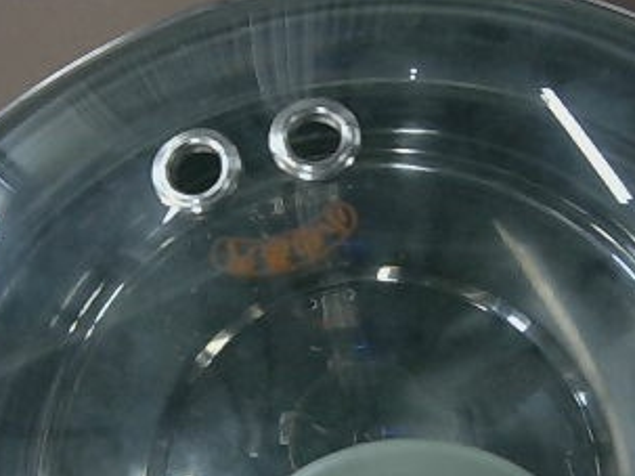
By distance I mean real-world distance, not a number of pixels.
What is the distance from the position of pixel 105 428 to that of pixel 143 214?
0.05 meters

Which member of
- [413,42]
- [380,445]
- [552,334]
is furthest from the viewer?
[552,334]

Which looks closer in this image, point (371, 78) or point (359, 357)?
point (371, 78)

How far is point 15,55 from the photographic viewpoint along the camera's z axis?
33.0 cm

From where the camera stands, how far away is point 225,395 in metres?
0.23

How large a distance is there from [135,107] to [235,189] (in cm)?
2.9

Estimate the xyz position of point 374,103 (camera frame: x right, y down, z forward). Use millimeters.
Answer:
(12, -29, 208)

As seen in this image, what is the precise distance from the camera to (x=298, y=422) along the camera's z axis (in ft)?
0.74

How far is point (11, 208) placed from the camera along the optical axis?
0.20m

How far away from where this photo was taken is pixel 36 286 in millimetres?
213

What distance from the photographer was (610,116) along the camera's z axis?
19.7 cm

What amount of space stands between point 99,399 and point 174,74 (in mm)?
77

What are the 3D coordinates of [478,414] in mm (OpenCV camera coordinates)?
(37, 41, 222)

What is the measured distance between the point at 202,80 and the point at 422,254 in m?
0.06

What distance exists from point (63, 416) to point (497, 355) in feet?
0.33

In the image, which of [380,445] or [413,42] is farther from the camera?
[413,42]

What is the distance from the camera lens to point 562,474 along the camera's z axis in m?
0.22

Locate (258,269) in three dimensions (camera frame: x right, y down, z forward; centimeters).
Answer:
(-1.3, 0.7, 22.4)

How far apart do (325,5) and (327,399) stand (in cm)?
8.9

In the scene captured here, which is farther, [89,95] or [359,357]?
[359,357]

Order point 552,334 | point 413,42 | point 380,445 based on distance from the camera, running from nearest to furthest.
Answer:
point 380,445 < point 413,42 < point 552,334

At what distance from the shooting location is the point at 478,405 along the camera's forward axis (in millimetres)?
222

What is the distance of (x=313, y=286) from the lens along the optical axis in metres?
0.23
